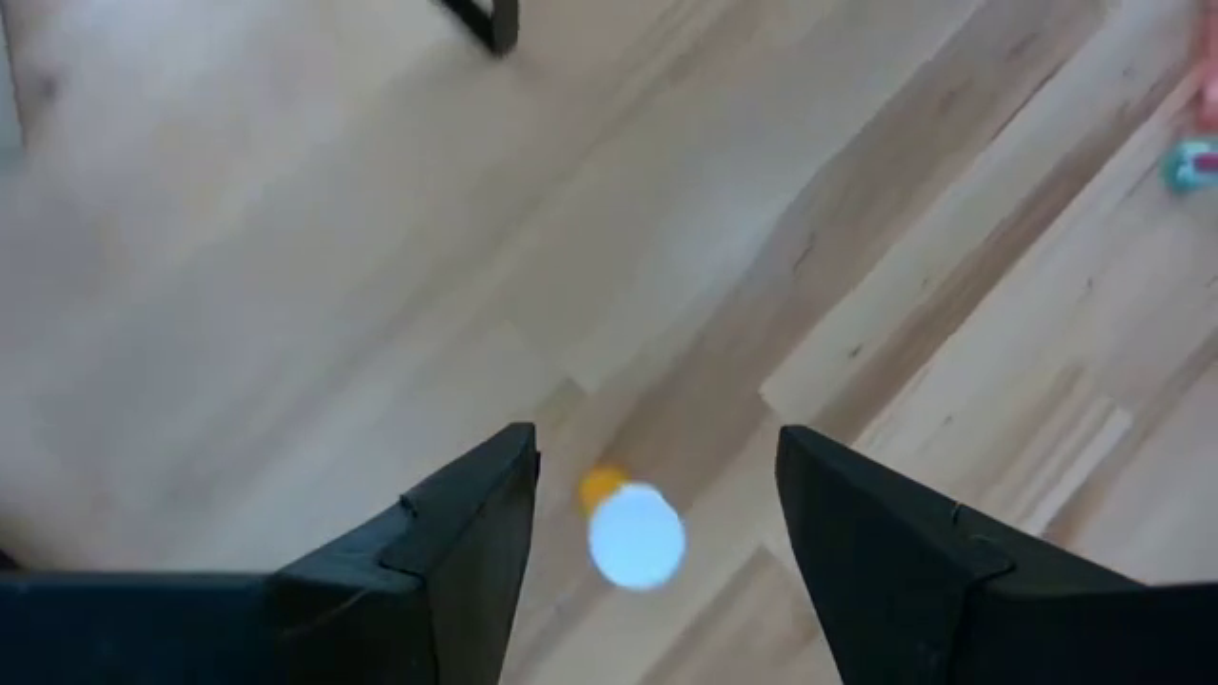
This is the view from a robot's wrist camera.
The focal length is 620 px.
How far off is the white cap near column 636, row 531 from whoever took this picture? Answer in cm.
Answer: 16.7
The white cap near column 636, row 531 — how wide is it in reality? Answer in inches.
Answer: 1.0
